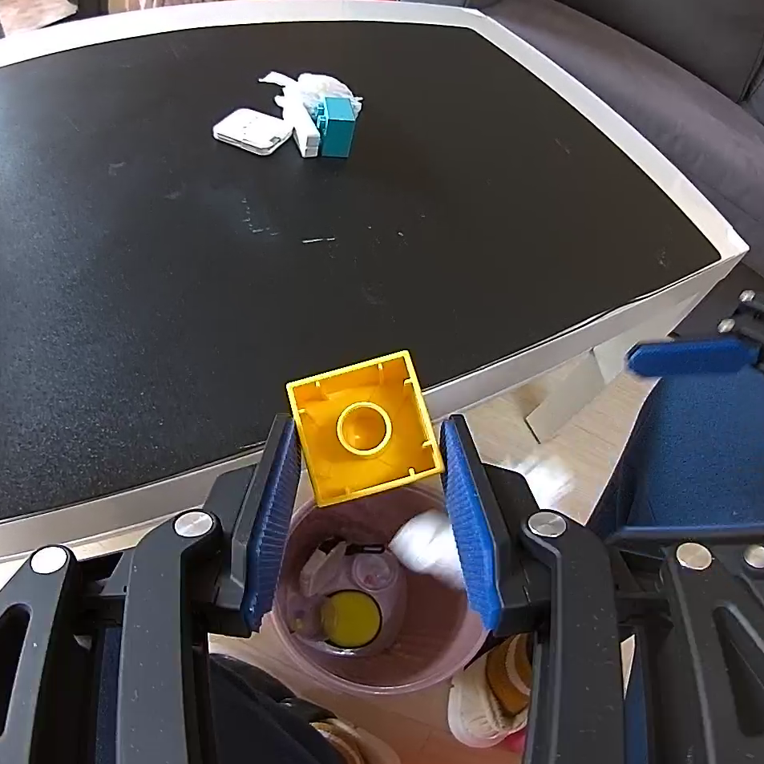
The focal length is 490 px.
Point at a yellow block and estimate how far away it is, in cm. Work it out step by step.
Position in the image: (363, 426)
Endpoints: (346, 367), (382, 492)
Size in the image = √((382 - 346)² + (492 - 367)²) = 130 px
Real size ≈ 3.2 cm
Distance = focal length · real size / size in the image = 490 · 3.2 / 130 = 12.1 cm
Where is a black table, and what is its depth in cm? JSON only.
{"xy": [125, 265], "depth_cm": 23.7}
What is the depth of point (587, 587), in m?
0.06
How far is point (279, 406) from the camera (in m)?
0.21
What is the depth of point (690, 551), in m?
0.06
